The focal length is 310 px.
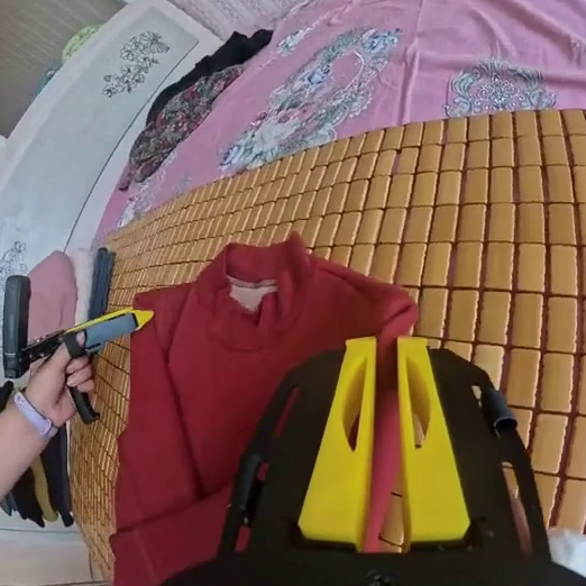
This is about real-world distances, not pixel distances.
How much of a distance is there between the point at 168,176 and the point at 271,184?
498 mm

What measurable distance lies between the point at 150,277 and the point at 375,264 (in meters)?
0.496

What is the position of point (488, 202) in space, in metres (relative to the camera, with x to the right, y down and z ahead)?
(0.160, -0.083, 0.229)

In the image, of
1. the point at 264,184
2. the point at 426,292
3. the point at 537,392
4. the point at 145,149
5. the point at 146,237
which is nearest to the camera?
the point at 537,392

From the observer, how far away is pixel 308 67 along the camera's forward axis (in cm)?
58.3

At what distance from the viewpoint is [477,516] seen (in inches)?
1.81

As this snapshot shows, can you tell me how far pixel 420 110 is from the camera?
1.064ft

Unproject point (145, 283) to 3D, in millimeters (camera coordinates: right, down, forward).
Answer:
(-303, -26, 631)

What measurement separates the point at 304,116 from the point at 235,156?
15.8cm

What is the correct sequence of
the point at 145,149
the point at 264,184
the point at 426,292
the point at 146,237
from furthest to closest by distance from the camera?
the point at 145,149 → the point at 146,237 → the point at 264,184 → the point at 426,292

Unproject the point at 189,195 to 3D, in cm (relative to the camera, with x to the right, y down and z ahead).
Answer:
(-22.0, -20.0, 64.7)

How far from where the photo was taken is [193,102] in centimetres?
87.4

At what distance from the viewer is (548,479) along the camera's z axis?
0.423 feet

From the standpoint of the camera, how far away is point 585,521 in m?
0.100

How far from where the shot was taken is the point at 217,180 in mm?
585

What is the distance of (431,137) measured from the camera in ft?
0.970

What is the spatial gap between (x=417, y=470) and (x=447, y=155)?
0.996 ft

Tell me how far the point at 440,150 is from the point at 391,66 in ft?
0.765

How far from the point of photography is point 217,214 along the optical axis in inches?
20.67

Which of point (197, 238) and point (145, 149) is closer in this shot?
point (197, 238)

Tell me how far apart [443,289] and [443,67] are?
0.325 metres

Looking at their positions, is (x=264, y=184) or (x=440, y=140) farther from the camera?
(x=264, y=184)

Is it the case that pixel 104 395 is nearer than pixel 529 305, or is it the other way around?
pixel 529 305
